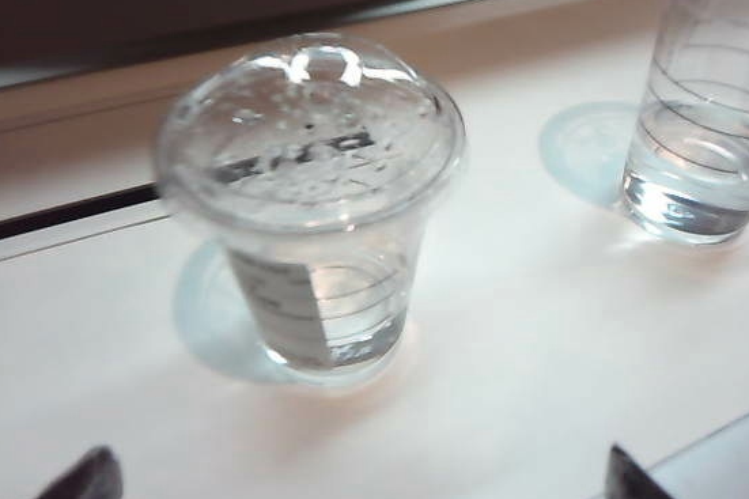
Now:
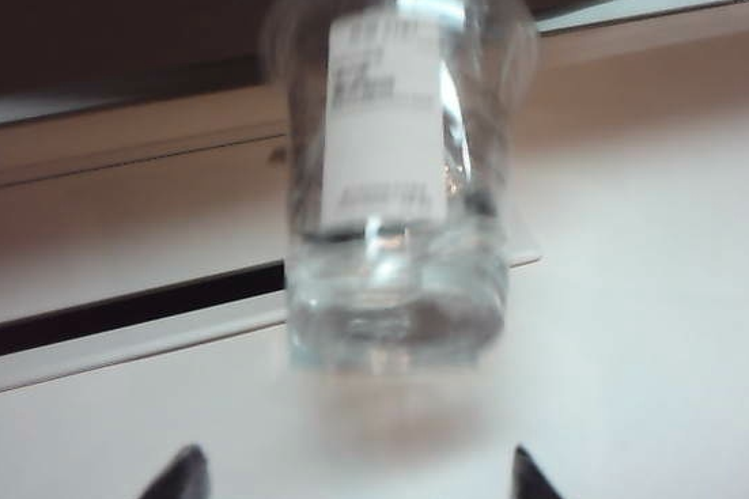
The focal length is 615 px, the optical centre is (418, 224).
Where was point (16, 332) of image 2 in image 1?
[50, 217]
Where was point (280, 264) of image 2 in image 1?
hidden
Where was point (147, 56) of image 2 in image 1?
[111, 32]
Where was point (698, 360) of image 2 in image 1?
[494, 202]
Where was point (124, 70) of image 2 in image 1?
[93, 43]
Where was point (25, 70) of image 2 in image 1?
[18, 45]
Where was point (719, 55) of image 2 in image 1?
[532, 23]
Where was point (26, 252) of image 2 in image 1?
[42, 171]
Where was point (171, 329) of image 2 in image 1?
[160, 209]
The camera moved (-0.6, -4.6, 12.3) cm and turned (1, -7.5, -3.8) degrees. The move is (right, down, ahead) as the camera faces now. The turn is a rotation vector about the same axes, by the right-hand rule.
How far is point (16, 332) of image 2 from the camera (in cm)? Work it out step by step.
In image 1: (50, 217)
Lens distortion: small
Corrected for the turn = (50, 217) rotated by (-1, 7.5, 3.8) degrees = (153, 208)
Disparity in x = 153 − 16 = 137 px
Pixels from centre = 153 − 418 = -265 px
Depth = (focal length × move right − pixels from centre × move ahead) ÷ disparity = (615 × (-0.6) − (-265) × 12.3) ÷ 137 = (-369 − (-3259.5)) ÷ 137 = 2890.5 ÷ 137 = 21.1 cm
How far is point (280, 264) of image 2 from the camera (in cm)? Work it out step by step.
In image 1: hidden, so can't triangulate
Depth ≈ 23.2 cm
